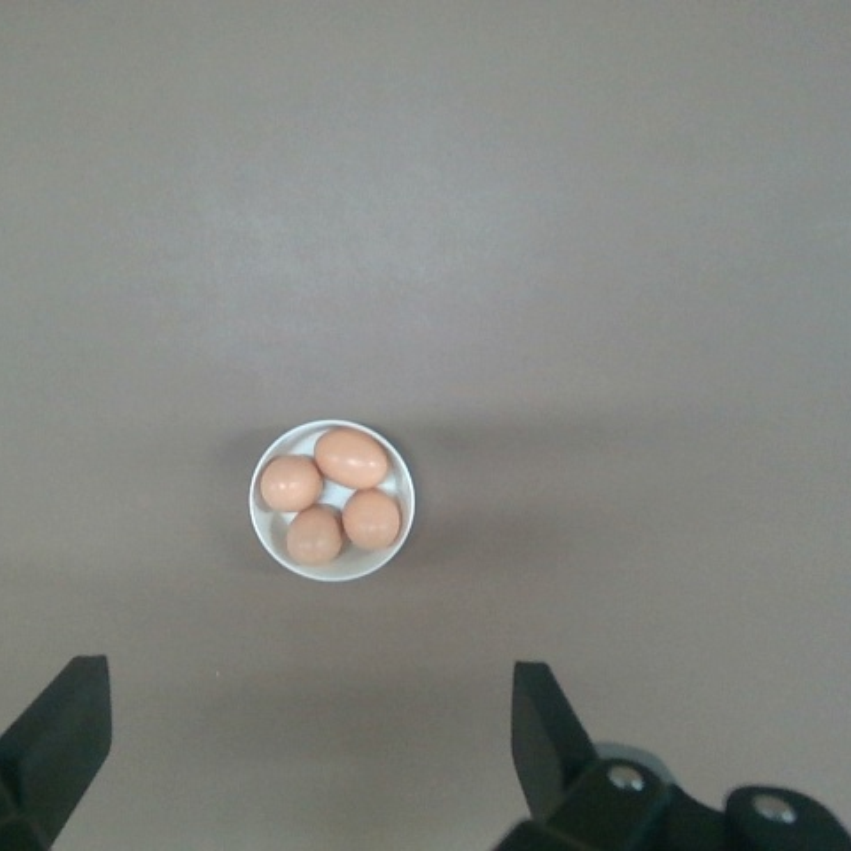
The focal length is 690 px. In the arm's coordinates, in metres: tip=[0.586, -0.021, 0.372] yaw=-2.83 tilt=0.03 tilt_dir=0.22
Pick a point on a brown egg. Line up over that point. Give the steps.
Brown egg: at (351, 460)
Spot straight below the gripper: (357, 459)
Error right in the picture ≈ -0.003 m
Error up in the picture ≈ -0.001 m
Picture right, in the arm's axes = (cos(yaw), sin(yaw)) = (cos(-2.83), sin(-2.83)) = (-0.952, -0.307)
Picture up, in the arm's axes = (-sin(yaw), cos(yaw)) = (0.307, -0.952)
Move = error right * picture right + error up * picture up = -0.003 * (-0.952, -0.307) + (-0.001) * (0.307, -0.952) = (0.003, 0.002) m
Goal = tip + move = (0.586, -0.021) + (0.003, 0.002) = (0.589, -0.019) m
Length of the move = sqrt(0.003^2 + 0.002^2) = 0.004 m
Lined up before moving (within 0.02 m)? 0.004 < 0.02, so yes
